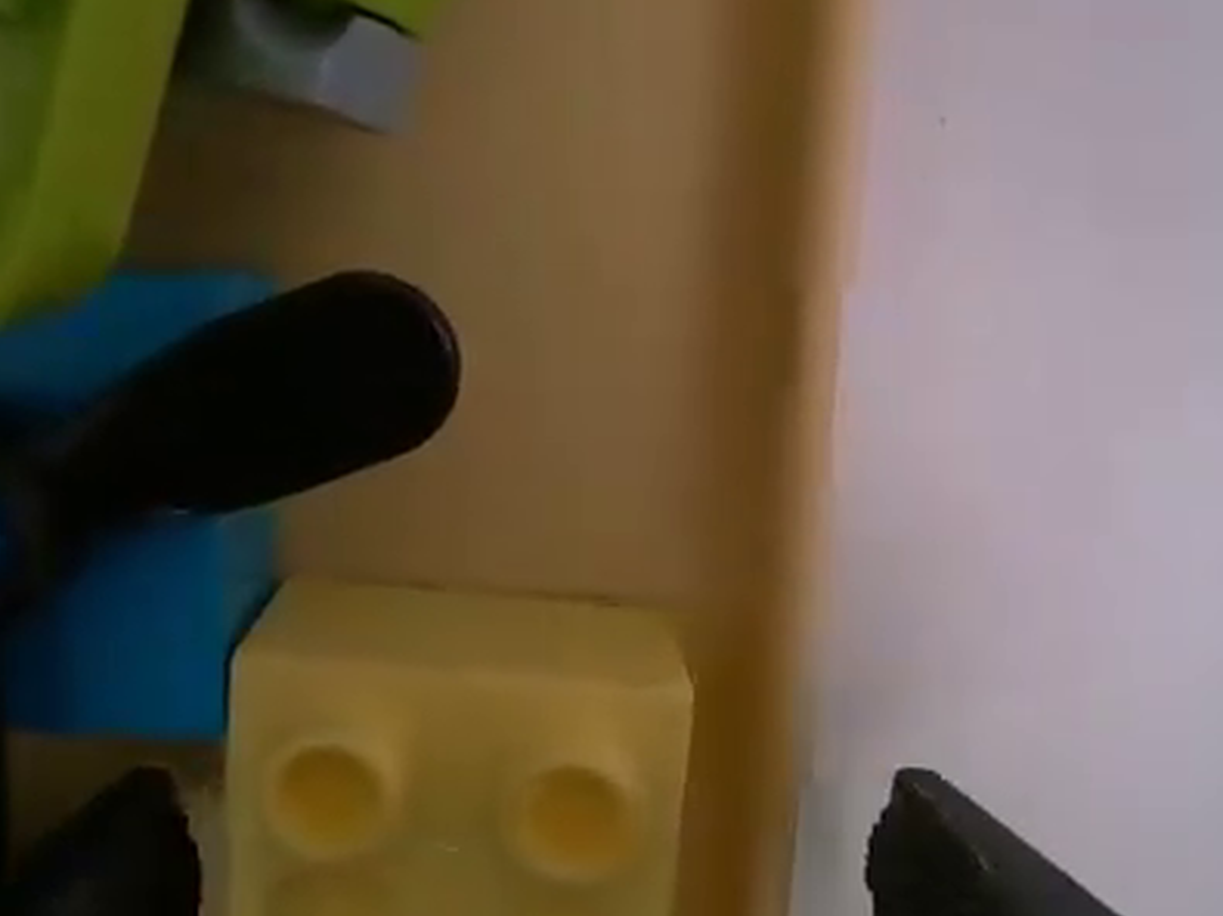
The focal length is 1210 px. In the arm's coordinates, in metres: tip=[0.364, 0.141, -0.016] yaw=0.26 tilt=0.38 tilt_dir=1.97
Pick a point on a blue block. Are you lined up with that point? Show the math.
Blue block: pixel (140, 629)
Where the gripper would land: (528, 836)
Gap right in the image ≈ -0.026 m
Gap up in the image ≈ 0.019 m
Image right, in the arm's axes = (cos(yaw), sin(yaw)) = (cos(0.26), sin(0.26)) = (0.966, 0.257)
Image up, in the arm's axes = (-sin(yaw), cos(yaw)) = (-0.257, 0.966)
Move = gap right × image right + gap up × image up = -0.026 × (0.966, 0.257) + 0.019 × (-0.257, 0.966) = (-0.030, 0.012) m
Target = tip + move = (0.364, 0.141) + (-0.030, 0.012) = (0.334, 0.153) m
Distance to move = √((-0.030)² + 0.012²) = 0.032 m
Lined up (within 0.02 m)? 0.032 ≥ 0.02, so no
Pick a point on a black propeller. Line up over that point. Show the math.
Black propeller: pixel (252, 397)
Where the gripper would land: (528, 836)
Gap right in the image ≈ -0.016 m
Gap up in the image ≈ 0.035 m
Image right, in the arm's axes = (cos(yaw), sin(yaw)) = (cos(0.26), sin(0.26)) = (0.966, 0.257)
Image up, in the arm's axes = (-sin(yaw), cos(yaw)) = (-0.257, 0.966)
Move = gap right × image right + gap up × image up = -0.016 × (0.966, 0.257) + 0.035 × (-0.257, 0.966) = (-0.024, 0.030) m
Target = tip + move = (0.364, 0.141) + (-0.024, 0.030) = (0.340, 0.171) m
Distance to move = √((-0.024)² + 0.030²) = 0.038 m
Lined up before moving (within 0.02 m)? 0.038 ≥ 0.02, so no
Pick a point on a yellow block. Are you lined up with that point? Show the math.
Yellow block: pixel (456, 855)
Where the gripper would land: (528, 836)
Gap right in the image ≈ -0.004 m
Gap up in the image ≈ 0.003 m
Image right, in the arm's axes = (cos(yaw), sin(yaw)) = (cos(0.26), sin(0.26)) = (0.966, 0.257)
Image up, in the arm's axes = (-sin(yaw), cos(yaw)) = (-0.257, 0.966)
Move = gap right × image right + gap up × image up = -0.004 × (0.966, 0.257) + 0.003 × (-0.257, 0.966) = (-0.005, 0.002) m
Target = tip + move = (0.364, 0.141) + (-0.005, 0.002) = (0.359, 0.143) m
Distance to move = √((-0.005)² + 0.002²) = 0.005 m
Lined up (within 0.02 m)? 0.005 < 0.02, so yes
